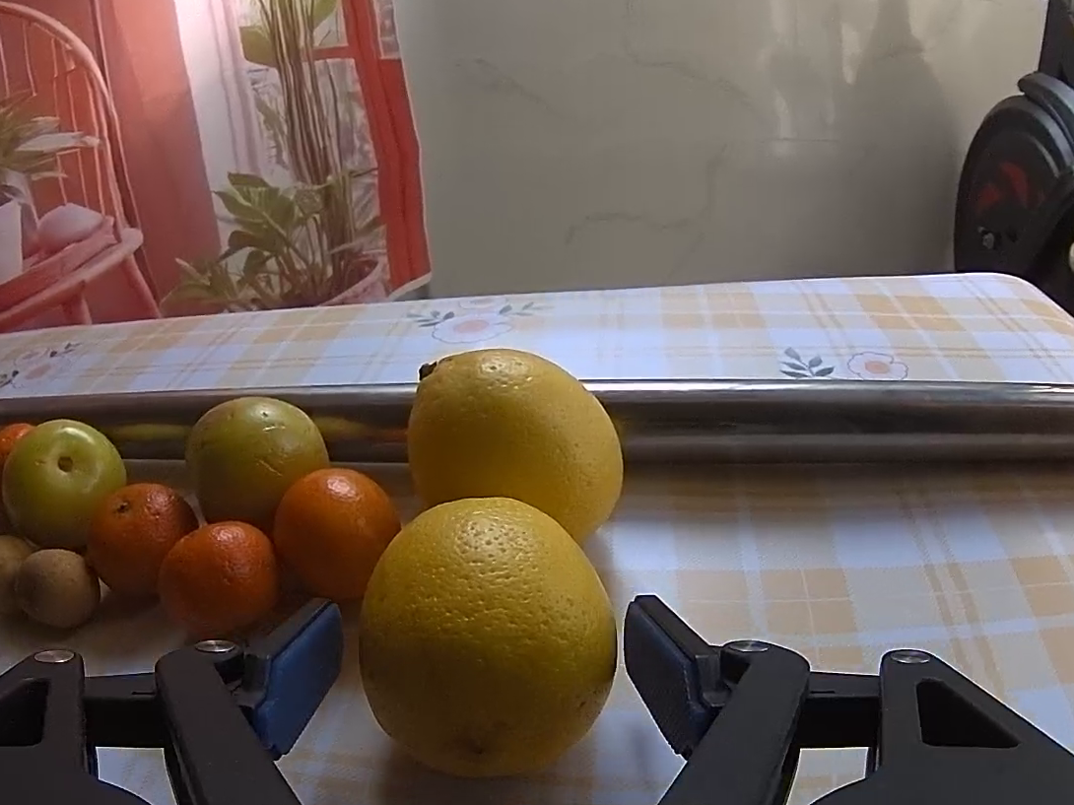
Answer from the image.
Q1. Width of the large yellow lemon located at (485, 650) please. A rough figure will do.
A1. 4 cm

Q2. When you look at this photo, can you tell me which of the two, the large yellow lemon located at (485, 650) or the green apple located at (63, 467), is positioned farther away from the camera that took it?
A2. the green apple

